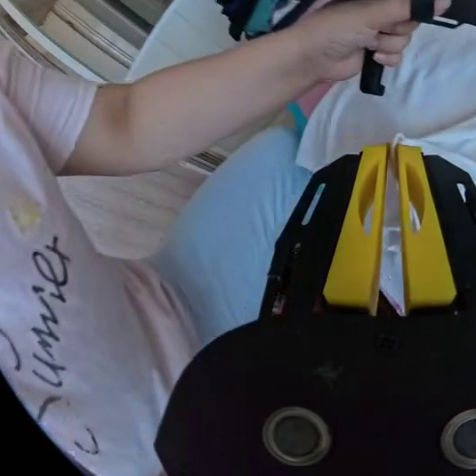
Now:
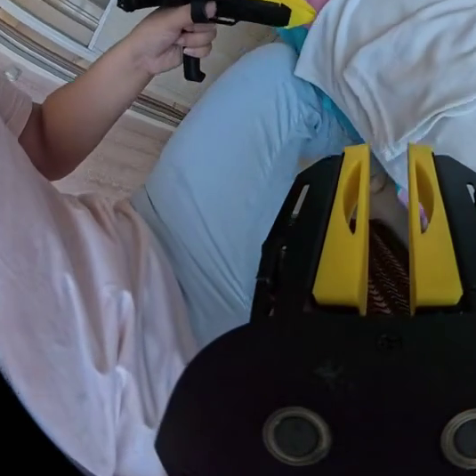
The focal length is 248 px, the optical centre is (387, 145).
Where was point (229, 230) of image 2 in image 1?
[229, 297]
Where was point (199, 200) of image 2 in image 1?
[205, 270]
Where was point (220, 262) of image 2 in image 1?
[219, 322]
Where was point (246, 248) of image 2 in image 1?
[242, 312]
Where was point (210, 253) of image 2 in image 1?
[212, 313]
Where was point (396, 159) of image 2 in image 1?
hidden
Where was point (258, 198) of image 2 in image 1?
[255, 271]
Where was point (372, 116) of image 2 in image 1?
hidden
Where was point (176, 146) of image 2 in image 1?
[188, 220]
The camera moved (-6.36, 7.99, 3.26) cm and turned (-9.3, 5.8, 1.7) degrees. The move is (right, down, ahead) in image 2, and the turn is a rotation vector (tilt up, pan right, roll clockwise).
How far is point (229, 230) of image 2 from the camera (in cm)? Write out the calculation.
Match in image 1: (229, 297)
Lens distortion: too large to triangulate
Depth by eye ~ 26.5 cm
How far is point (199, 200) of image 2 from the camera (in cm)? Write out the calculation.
Match in image 1: (205, 270)
Lens distortion: too large to triangulate
Depth by eye ~ 25.2 cm
